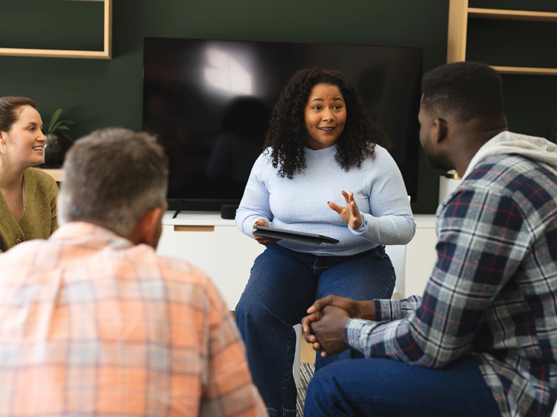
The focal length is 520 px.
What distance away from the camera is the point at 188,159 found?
3005 mm

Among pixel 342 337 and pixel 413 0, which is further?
pixel 413 0

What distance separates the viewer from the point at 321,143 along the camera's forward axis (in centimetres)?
191

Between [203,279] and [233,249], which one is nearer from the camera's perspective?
[203,279]

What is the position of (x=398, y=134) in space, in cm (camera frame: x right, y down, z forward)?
(70, -43, 304)

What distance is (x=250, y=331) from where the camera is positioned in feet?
5.18

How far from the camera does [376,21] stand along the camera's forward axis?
315 centimetres

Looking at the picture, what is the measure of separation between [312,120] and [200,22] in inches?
61.5

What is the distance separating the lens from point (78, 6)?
3.07 meters

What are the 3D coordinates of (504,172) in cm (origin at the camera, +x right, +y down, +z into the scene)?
(39, -6, 91)

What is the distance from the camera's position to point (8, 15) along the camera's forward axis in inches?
120

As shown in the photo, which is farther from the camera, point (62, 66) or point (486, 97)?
point (62, 66)

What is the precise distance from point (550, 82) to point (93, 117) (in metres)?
2.79

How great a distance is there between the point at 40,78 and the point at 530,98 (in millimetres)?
2953

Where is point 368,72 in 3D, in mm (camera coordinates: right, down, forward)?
(516, -782, 2995)

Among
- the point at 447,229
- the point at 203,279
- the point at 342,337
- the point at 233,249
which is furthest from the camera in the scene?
the point at 233,249

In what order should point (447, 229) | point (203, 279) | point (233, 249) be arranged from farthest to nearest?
point (233, 249) > point (447, 229) > point (203, 279)

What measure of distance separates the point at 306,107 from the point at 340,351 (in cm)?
102

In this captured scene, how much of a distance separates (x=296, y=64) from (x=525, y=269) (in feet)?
7.57

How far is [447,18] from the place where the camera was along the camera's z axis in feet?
10.4

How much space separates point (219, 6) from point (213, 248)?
1439mm

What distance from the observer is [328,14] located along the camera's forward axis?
314 cm

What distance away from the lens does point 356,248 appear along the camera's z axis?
5.76ft
